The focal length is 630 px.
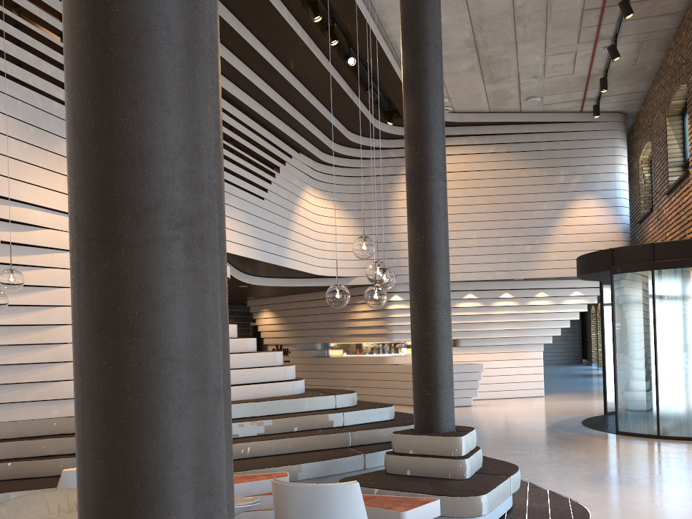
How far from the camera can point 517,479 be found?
5379 mm

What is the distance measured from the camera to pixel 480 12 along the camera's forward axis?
31.0 ft

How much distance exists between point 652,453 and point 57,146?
760 cm

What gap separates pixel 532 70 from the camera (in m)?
11.5

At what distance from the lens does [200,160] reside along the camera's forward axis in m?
1.52

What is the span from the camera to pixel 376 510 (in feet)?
14.2

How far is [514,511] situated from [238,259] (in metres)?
6.21

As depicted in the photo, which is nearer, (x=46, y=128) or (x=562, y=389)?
(x=46, y=128)

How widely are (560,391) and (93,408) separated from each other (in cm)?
1591

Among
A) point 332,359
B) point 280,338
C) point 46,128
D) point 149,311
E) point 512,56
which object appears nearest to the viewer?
point 149,311

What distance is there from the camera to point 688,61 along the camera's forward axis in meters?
9.52

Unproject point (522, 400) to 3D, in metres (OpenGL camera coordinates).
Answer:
(4.03, -3.21, -14.11)

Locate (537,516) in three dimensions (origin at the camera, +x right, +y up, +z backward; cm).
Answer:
(165, -220, -520)

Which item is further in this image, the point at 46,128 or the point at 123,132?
the point at 46,128

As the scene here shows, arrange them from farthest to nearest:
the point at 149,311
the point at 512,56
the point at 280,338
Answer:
the point at 280,338, the point at 512,56, the point at 149,311

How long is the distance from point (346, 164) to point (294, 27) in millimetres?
5007

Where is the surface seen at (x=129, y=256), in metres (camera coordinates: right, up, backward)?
(-0.48, 0.01, -1.41)

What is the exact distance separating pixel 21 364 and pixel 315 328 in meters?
9.92

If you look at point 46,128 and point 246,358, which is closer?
point 46,128

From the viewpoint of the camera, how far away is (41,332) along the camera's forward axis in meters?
5.91

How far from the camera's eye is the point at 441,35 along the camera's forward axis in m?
6.03

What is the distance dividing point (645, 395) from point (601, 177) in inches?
239

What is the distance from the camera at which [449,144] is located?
45.2ft
